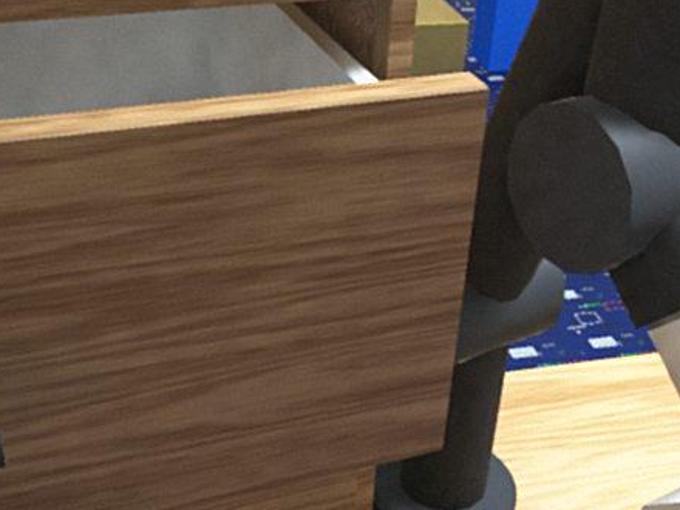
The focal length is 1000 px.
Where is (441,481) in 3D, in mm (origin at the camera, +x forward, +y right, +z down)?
(691, 69, 155)

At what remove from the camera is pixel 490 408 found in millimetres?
667

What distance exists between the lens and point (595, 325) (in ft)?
6.743

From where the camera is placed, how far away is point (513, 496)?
28.43 inches

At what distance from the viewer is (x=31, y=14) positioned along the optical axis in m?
0.304

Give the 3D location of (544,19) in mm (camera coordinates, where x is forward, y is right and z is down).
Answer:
(483, 99, -114)

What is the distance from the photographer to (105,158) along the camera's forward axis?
0.251 m

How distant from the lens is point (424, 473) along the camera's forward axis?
694mm

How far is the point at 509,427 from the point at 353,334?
55.6 centimetres

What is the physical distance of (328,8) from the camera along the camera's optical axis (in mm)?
405

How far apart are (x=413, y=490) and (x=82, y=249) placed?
1.613 ft

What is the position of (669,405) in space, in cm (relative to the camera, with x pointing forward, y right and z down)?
(87.1, 28.4, 13.0)

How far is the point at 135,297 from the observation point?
0.901 ft

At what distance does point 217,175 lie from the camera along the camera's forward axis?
0.265m

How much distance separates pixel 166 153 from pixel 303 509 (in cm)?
23.4
